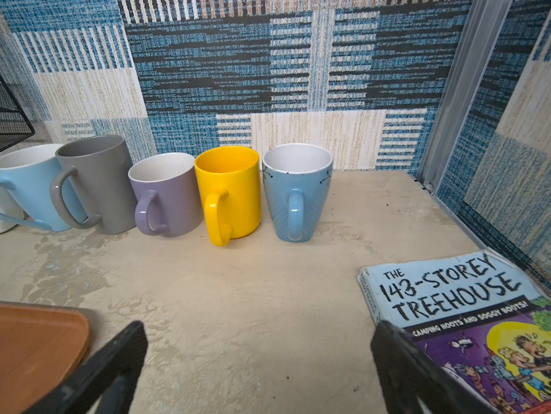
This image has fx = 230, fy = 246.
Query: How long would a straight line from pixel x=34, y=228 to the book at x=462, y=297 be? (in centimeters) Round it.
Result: I get 56 centimeters.
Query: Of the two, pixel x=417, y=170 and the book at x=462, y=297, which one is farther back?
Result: The farther one is pixel x=417, y=170.
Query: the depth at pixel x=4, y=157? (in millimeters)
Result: Approximately 295 millimeters.
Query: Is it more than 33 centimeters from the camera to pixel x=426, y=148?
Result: Yes.
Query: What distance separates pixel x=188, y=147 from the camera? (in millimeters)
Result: 488 millimeters from the camera.
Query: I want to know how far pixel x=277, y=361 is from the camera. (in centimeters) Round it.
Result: Approximately 20 centimeters.
